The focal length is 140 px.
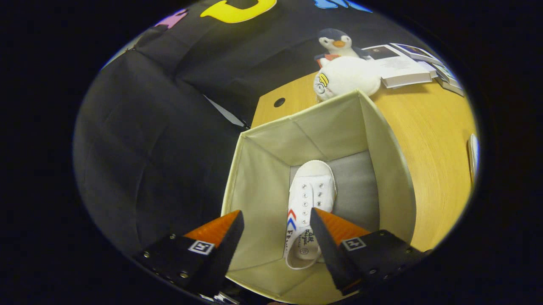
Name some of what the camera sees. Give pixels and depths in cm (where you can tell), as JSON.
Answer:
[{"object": "desk", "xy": [428, 140]}, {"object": "open storage box", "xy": [254, 177], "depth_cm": 22.7}]

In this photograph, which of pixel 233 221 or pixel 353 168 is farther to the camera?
pixel 353 168

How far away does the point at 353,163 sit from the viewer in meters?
0.250

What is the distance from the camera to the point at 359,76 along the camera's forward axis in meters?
0.218

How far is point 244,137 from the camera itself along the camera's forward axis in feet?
0.727

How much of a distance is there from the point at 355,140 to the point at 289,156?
0.131 m

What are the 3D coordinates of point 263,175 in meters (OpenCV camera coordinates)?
(-0.020, 0.035, 0.245)

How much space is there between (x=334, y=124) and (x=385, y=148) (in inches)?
3.38

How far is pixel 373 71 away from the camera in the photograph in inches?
8.05

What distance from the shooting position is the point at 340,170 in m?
0.262

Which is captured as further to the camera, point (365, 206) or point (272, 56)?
point (272, 56)

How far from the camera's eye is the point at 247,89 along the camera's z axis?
673mm

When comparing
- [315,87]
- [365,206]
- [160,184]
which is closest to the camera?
[365,206]

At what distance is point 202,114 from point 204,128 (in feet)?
0.336

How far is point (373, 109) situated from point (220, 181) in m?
0.763

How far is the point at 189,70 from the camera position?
1.736ft

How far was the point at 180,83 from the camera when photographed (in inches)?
22.70

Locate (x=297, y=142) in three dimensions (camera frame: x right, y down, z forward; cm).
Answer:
(3.7, -2.8, 22.5)
